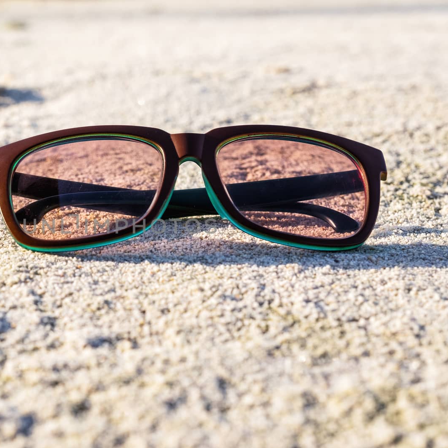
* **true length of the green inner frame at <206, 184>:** 12.7 centimetres
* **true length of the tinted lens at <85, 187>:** 5.7 centimetres
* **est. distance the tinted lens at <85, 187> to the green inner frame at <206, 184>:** 4.8 centimetres
